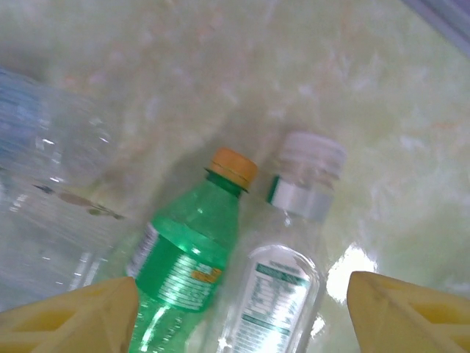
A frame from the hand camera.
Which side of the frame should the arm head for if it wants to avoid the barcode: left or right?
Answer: right
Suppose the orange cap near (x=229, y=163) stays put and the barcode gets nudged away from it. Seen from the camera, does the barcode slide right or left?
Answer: left
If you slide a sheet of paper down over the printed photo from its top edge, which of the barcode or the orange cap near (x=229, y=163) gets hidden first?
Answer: the orange cap
